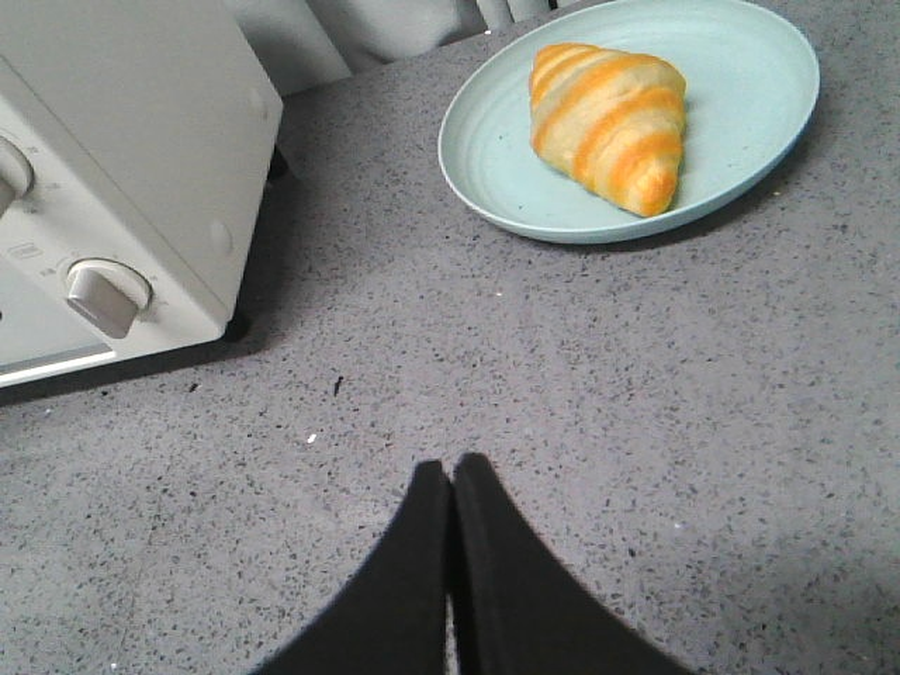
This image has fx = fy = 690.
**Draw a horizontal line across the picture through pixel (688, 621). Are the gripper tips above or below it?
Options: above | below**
above

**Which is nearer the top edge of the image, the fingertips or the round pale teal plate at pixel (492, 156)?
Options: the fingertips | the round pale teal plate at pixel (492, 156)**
the round pale teal plate at pixel (492, 156)

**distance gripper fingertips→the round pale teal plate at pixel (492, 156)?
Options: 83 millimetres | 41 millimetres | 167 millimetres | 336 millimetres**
336 millimetres

